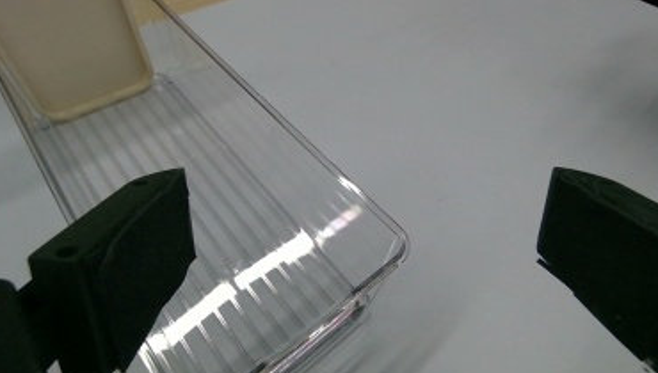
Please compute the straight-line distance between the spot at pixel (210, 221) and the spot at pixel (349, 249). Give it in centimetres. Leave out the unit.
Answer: 8.5
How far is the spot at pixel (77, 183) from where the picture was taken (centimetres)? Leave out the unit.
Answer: 24.3
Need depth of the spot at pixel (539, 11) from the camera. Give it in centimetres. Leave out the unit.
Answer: 43.9
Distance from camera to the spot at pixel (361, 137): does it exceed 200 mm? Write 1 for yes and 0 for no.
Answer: 1
